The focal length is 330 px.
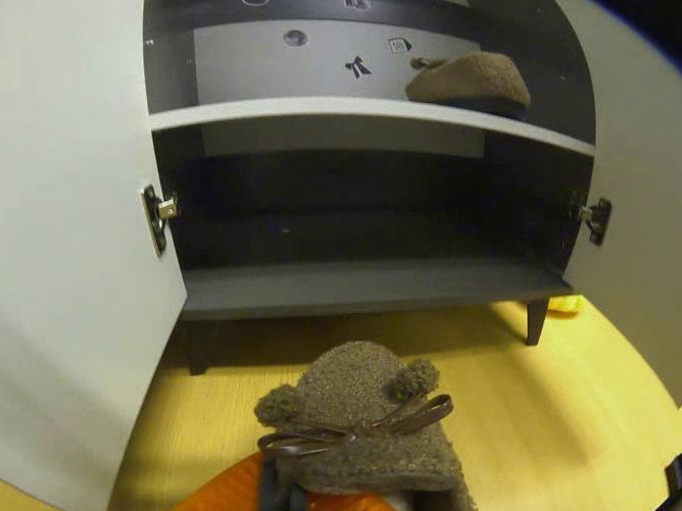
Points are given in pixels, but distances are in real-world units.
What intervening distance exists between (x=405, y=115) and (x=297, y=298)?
20.8 cm

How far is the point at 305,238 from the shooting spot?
0.43 meters

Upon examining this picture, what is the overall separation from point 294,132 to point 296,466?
514mm

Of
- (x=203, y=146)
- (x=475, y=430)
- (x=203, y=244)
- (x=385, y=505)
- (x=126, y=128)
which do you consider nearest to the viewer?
(x=385, y=505)

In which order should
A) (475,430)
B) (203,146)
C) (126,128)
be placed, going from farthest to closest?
(203,146) > (475,430) > (126,128)

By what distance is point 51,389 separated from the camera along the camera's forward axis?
0.09m

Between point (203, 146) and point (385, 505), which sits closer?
point (385, 505)

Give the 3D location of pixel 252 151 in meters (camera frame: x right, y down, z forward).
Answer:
(-0.135, -0.197, 0.495)

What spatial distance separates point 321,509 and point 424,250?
363 millimetres

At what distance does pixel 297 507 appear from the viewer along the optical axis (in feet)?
0.24

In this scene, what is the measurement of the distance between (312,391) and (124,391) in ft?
0.40

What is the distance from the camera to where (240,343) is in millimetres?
399

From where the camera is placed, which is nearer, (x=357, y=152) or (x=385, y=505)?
(x=385, y=505)

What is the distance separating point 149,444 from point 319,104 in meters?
0.40

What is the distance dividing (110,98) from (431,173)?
50.5cm

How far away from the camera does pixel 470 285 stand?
33.4cm

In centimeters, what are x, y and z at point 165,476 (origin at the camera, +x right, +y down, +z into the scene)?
(-15.7, 23.5, 20.5)

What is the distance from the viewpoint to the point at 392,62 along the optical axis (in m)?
0.46

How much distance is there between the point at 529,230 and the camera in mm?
426

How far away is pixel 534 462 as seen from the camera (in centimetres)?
23.2

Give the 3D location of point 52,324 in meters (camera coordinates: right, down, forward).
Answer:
(-0.130, 0.031, 0.102)

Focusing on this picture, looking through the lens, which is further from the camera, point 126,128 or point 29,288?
point 126,128

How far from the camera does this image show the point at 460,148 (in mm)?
544
